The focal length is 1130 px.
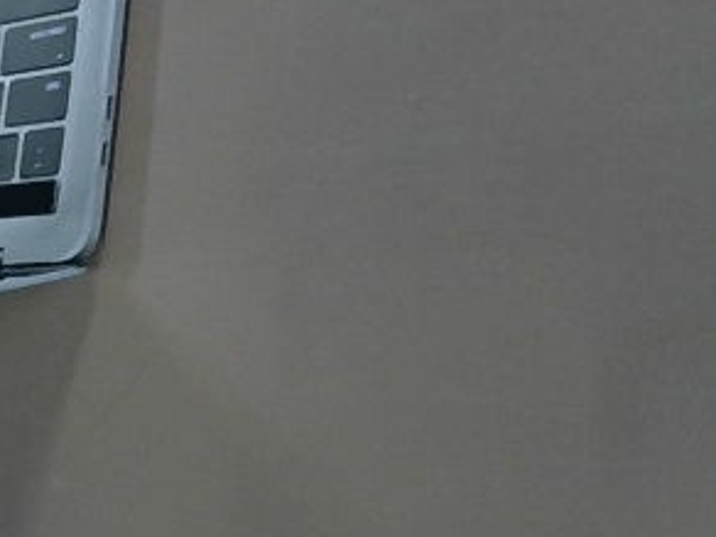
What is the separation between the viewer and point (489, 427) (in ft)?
0.951

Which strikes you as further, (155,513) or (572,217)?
(155,513)

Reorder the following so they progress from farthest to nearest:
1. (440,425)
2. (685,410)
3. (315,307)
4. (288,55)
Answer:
(288,55), (315,307), (440,425), (685,410)

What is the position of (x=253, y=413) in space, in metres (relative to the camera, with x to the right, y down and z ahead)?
(-0.029, 0.041, 0.316)

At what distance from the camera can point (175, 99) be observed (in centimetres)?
34.9

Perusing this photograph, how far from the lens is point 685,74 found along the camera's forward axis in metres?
0.289

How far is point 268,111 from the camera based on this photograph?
0.334 metres

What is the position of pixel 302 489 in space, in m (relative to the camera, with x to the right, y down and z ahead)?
(-0.015, 0.060, 0.306)

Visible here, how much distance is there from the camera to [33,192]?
355mm

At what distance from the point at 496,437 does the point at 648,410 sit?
0.036 m

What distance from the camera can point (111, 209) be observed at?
1.150 ft

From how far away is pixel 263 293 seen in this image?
1.058 feet

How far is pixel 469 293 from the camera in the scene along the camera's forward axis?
11.75 inches

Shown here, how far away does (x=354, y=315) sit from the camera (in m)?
0.310

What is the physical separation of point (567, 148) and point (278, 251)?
0.273 feet

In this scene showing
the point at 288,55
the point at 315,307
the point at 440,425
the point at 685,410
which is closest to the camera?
the point at 685,410

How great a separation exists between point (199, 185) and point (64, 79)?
0.063 meters

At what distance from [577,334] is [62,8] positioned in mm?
198

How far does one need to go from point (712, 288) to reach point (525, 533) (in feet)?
0.237

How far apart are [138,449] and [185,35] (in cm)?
13.0

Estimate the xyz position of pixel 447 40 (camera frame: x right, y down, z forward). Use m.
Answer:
(0.024, -0.062, 0.316)

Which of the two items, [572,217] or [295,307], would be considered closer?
[572,217]
